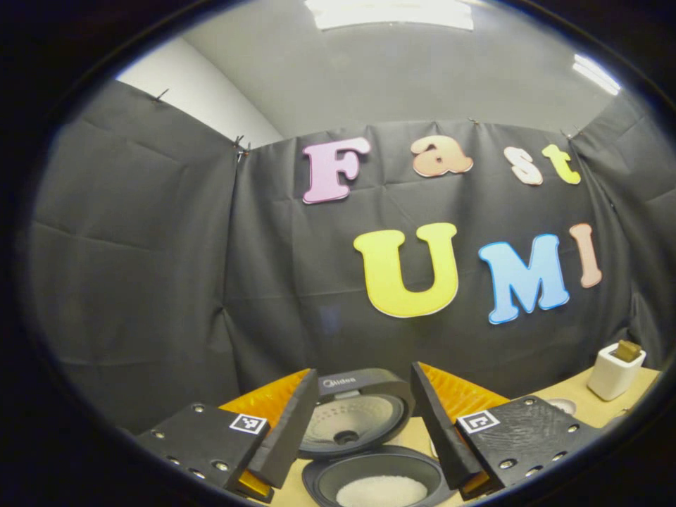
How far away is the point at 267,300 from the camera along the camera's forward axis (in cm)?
82.1

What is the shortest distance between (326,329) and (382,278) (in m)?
0.28

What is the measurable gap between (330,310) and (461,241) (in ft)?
1.76

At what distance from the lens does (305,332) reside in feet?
2.48

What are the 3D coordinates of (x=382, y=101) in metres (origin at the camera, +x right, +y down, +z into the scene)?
(0.435, -1.961, 1.971)

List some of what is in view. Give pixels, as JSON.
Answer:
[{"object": "rice cooker", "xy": [328, 473]}]

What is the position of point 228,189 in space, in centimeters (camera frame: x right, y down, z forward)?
(-56.8, -36.6, 101.7)

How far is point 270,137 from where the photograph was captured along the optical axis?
2.40 meters

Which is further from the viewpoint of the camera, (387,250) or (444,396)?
(387,250)

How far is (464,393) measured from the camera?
0.09 m

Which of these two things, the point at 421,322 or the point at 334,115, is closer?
the point at 421,322

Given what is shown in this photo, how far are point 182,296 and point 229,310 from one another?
22.8 cm

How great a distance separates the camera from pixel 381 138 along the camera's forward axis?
951 mm

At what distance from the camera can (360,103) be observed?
6.689 ft

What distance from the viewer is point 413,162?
855 millimetres

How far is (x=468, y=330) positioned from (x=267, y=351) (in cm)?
73.4

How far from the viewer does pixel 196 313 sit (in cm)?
69.0

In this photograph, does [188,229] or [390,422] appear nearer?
[390,422]
